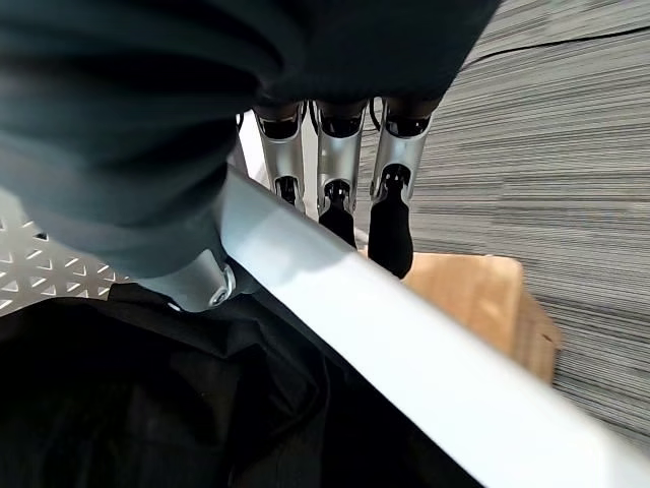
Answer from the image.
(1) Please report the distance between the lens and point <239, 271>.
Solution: 107 millimeters
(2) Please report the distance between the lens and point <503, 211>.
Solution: 768 millimeters
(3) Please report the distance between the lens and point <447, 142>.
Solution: 937 millimeters
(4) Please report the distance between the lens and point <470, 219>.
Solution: 820 millimeters
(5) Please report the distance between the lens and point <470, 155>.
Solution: 873 millimeters
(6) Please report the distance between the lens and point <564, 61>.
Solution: 773 millimeters
